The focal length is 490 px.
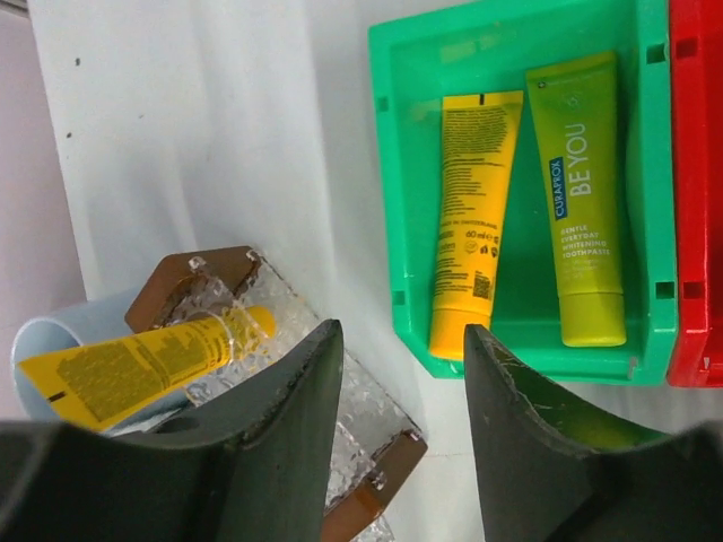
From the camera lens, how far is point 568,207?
0.224m

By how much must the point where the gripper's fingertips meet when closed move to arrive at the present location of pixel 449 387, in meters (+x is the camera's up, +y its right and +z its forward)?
(-0.056, 0.044, 0.159)

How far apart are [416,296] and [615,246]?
95 mm

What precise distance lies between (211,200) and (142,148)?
79 millimetres

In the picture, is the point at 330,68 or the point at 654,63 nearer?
the point at 654,63

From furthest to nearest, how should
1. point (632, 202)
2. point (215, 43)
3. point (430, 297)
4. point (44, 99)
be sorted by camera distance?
1. point (44, 99)
2. point (215, 43)
3. point (430, 297)
4. point (632, 202)

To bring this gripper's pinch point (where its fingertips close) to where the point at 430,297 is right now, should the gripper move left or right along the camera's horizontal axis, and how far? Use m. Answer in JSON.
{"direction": "right", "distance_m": 0.023}

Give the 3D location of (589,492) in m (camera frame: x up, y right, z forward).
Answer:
(-0.023, 0.024, 0.049)

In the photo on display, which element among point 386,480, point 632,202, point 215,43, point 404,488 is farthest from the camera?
point 215,43

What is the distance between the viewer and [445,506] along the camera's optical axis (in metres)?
0.321

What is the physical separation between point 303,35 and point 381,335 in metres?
0.204

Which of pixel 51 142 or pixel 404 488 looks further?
pixel 51 142

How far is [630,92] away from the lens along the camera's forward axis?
0.208 metres

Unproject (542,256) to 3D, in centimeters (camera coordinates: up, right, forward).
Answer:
(0.8, 10.3, 26.9)

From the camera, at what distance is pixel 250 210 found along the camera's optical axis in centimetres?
36.0

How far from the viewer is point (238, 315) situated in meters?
0.295

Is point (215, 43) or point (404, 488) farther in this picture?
point (215, 43)

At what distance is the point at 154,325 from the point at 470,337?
24.2 cm

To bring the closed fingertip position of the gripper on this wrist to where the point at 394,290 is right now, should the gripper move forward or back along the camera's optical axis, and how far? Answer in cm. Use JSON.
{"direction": "forward", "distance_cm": 8.1}

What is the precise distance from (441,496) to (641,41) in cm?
28.5

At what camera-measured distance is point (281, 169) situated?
0.343 metres

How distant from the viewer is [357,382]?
335mm

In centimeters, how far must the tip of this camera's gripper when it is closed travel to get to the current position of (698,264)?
11.9

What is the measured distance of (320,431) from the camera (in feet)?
0.348

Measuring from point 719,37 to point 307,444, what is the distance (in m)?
0.263

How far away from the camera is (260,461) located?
0.218 feet

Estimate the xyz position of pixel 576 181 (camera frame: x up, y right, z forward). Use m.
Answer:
(0.043, 0.103, 0.224)
